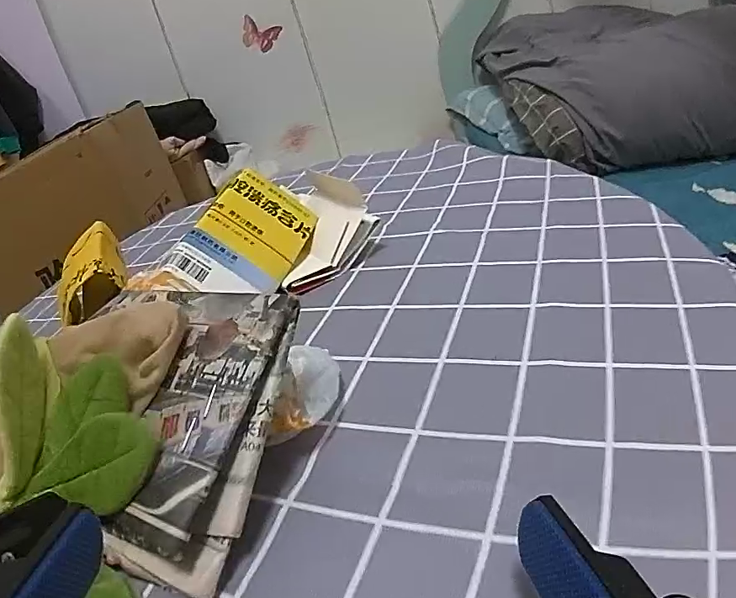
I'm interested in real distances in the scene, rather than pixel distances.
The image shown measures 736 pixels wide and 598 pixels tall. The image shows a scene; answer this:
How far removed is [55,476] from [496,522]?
0.146 metres

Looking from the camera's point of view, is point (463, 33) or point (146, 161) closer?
point (146, 161)

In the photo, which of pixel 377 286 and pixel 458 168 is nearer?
pixel 377 286

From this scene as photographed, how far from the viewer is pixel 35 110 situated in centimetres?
123.5

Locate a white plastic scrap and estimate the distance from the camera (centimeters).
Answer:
[313,378], 21.8 centimeters

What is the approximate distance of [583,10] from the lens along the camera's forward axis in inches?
52.64

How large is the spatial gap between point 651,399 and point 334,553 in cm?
11.9

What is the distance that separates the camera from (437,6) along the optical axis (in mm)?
1429

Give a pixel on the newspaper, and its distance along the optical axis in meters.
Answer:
(216,412), 0.154 meters

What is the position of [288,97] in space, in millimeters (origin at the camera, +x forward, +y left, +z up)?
(1541, 237, 642)

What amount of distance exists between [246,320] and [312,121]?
5.023ft

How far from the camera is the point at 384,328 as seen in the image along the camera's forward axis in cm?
23.8

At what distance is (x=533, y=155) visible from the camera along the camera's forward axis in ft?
3.852

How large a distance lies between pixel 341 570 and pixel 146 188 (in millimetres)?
1072

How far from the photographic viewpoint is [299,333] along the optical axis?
0.836ft

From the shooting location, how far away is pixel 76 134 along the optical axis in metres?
0.843

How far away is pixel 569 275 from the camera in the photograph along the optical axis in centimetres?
23.5

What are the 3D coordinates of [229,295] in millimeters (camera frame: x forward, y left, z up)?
(184, 50, 2)

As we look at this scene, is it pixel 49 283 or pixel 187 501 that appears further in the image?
pixel 49 283
